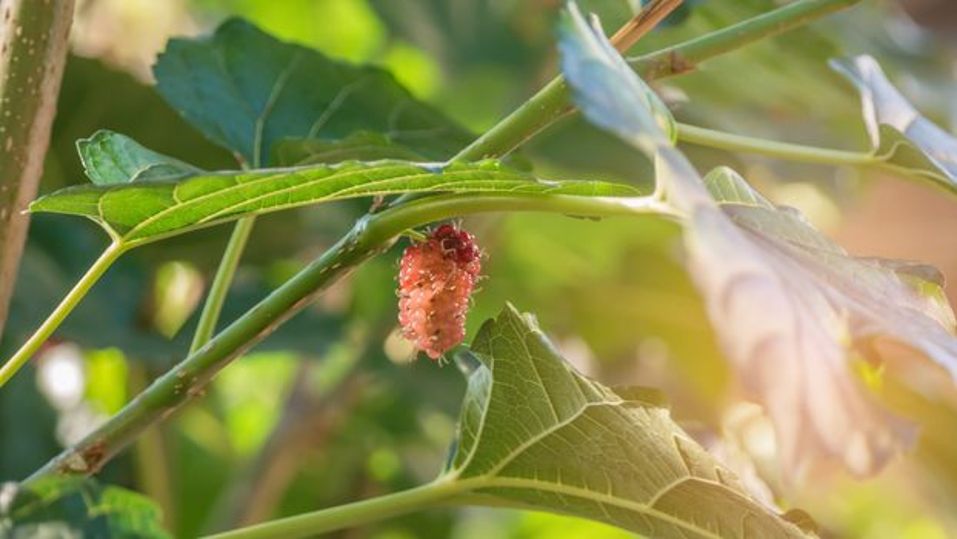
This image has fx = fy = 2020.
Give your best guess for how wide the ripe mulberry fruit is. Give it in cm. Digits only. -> 1.3
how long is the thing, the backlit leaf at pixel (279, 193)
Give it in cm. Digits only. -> 10.3
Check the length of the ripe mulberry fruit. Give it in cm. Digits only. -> 2.4
